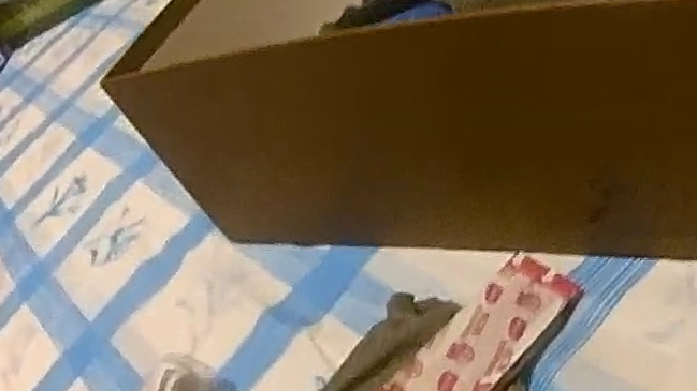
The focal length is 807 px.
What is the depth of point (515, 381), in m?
0.290
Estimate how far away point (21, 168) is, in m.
0.648
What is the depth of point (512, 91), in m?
0.259
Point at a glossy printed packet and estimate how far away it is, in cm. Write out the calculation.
Position in the image: (480, 362)
Opposite edges: (444, 327), (506, 381)
Apparent size = √((506 - 444)² + (381 - 327)²) = 82 px
Real size ≈ 3.1 cm
Distance = focal length × real size / apparent size = 807 × 3.1 / 82 = 30.5 cm
